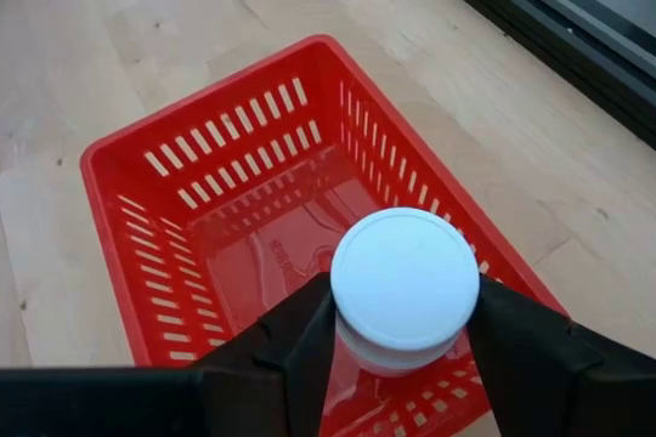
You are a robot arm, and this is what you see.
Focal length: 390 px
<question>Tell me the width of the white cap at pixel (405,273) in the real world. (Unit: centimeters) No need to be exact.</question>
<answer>4 cm</answer>
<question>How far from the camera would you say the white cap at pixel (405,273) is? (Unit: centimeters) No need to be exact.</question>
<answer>9 cm</answer>
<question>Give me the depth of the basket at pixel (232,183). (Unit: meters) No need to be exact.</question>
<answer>0.19 m</answer>
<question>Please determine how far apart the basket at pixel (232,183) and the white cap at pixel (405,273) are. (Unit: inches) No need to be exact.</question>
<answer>5 in</answer>
